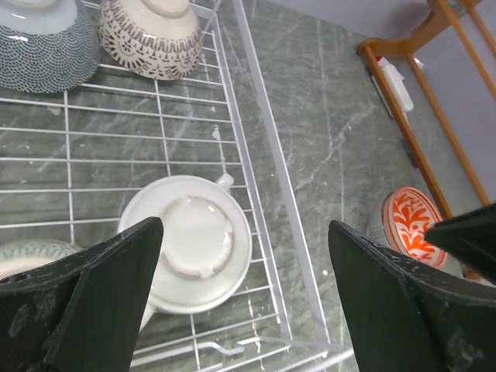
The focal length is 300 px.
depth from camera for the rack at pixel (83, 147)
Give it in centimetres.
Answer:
30.6 centimeters.
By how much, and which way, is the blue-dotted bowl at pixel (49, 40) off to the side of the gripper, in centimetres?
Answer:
Left: 15.9 centimeters.
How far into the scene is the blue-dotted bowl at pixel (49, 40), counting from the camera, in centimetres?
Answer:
23.6 centimeters.
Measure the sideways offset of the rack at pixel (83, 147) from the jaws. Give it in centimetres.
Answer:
Left: 17.0 centimeters.
